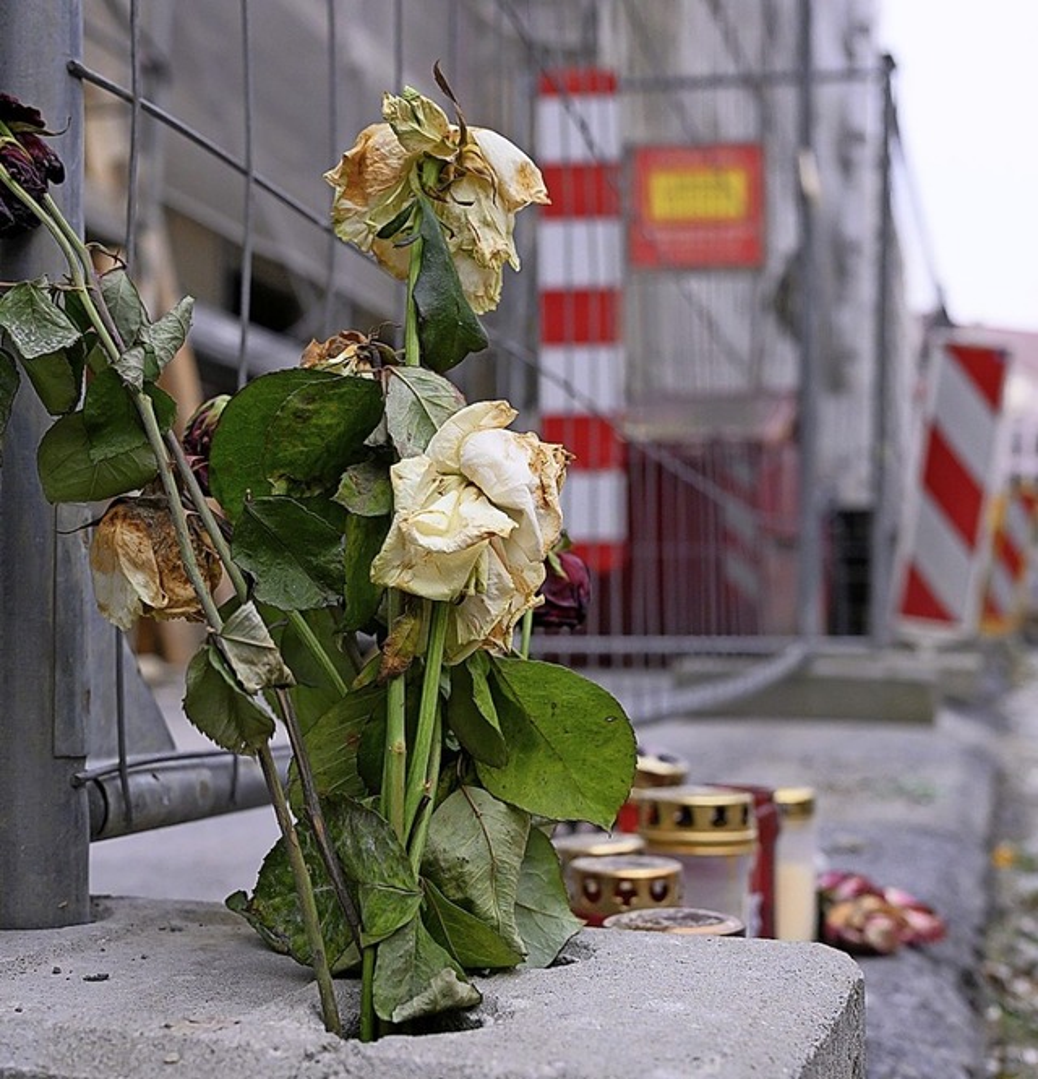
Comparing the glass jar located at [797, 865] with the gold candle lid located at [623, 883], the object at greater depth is the glass jar.
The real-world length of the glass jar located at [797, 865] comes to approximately 0.11 m.
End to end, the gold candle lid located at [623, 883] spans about 0.07 m.
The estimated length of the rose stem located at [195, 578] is 0.46 m.
